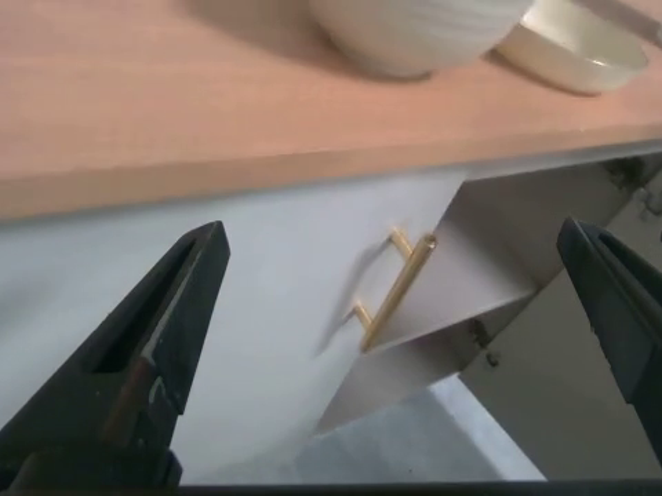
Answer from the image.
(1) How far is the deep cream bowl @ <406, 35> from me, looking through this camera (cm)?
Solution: 22.8 cm
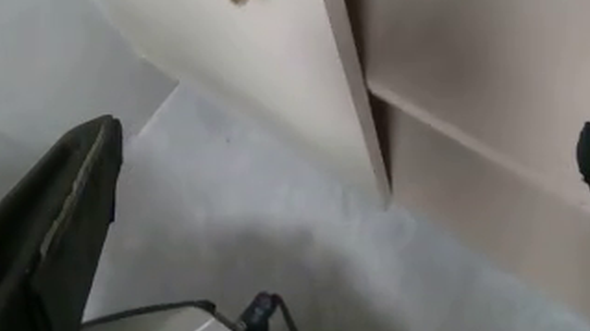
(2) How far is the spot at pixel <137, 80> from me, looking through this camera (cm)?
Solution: 91.7 cm
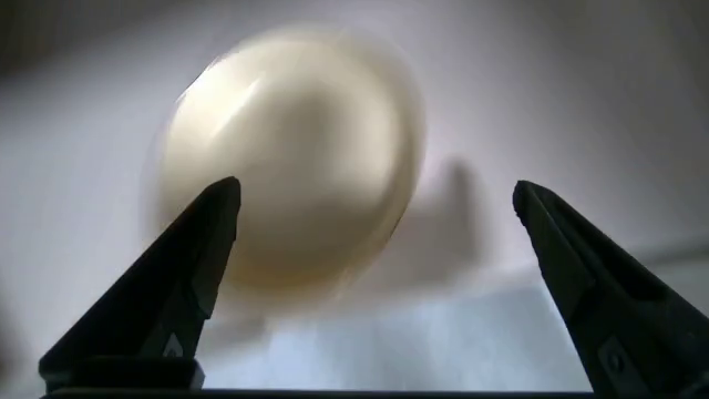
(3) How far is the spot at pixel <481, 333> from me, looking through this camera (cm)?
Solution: 51.7 cm
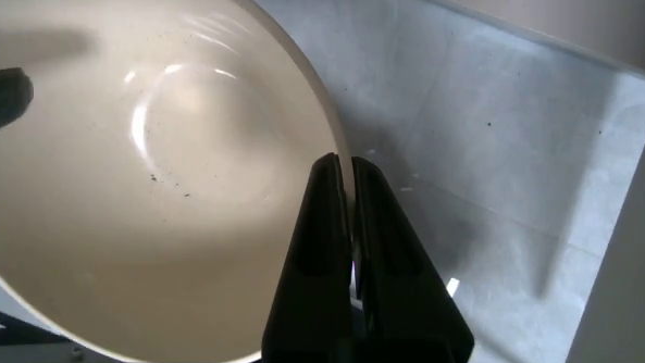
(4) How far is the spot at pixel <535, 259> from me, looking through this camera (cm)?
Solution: 60.9 cm
